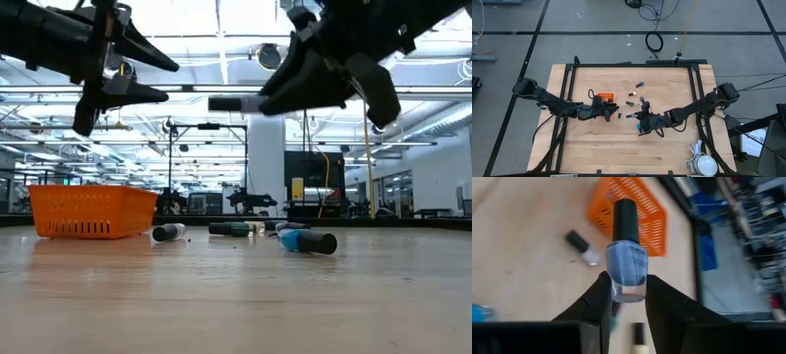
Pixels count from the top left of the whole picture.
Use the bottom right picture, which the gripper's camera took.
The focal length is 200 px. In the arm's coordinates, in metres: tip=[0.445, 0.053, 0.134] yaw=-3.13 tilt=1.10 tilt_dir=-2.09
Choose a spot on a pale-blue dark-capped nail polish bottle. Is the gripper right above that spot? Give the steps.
Pale-blue dark-capped nail polish bottle: at (625, 261)
Going straight down, the gripper lands at: (523, 314)
Gap right in the image ≈ -0.010 m (measured parallel to the ground, though from here the point appears right of the landing spot)
Gap up in the image ≈ 0.005 m
Image right, in the arm's axes = (cos(yaw), sin(yaw)) = (cos(-3.13), sin(-3.13)) = (-1.000, -0.012)
Image up, in the arm's axes = (-sin(yaw), cos(yaw)) = (0.012, -1.000)
Move = gap right × image right + gap up × image up = -0.010 × (-1.000, -0.012) + 0.005 × (0.012, -1.000) = (0.010, -0.005) m
Goal = tip + move = (0.445, 0.053) + (0.010, -0.005) = (0.455, 0.048) m
Distance to move = √(0.010² + (-0.005)²) = 0.011 m
Lined up (within 0.02 m)? 0.011 < 0.02, so yes
